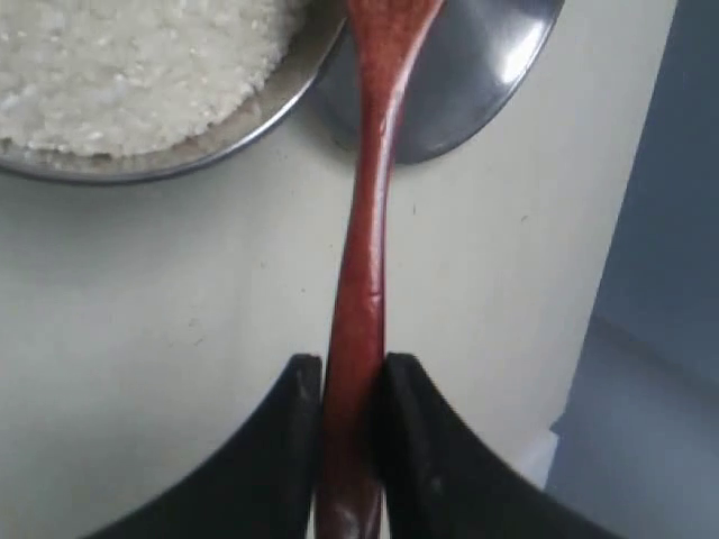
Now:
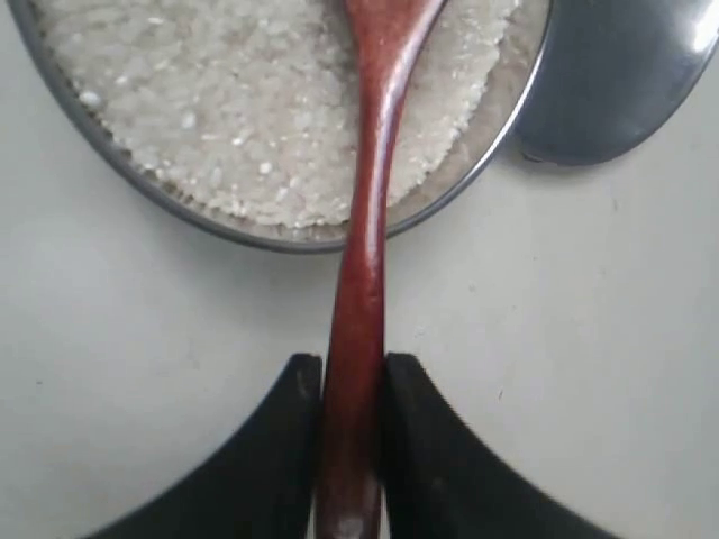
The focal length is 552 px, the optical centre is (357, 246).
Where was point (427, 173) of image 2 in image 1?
[210, 125]
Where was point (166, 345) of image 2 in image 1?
out of view
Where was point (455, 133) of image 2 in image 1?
[248, 89]
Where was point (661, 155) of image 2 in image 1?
[460, 171]
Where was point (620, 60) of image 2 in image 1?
[438, 71]
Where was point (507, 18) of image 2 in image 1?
out of view
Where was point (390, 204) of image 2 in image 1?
[159, 148]
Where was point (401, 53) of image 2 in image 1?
moved
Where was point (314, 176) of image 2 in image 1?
[59, 91]
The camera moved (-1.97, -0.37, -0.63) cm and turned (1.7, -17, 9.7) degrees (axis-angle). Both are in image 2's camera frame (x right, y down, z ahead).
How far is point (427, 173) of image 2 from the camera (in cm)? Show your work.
Same point in image 1: (210, 125)
Lens distortion: small
Without the rotation = (210, 125) rotated by (-1.7, 17, -9.7) degrees = (361, 158)
Disparity in x = 361 - 427 = -66 px
Pixels from centre = 361 - 357 = 4 px
Depth = (focal length × move right - pixels from centre × move ahead) / disparity = (552 × (-1.97) - 4 × (-0.63)) / (-66) = (-1087.44 - (-2.52)) / (-66) = -1084.92 / (-66) = 16.4 cm
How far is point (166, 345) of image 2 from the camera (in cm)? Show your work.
Same point in image 1: out of view, so can't triangulate
Depth ≈ 20.0 cm
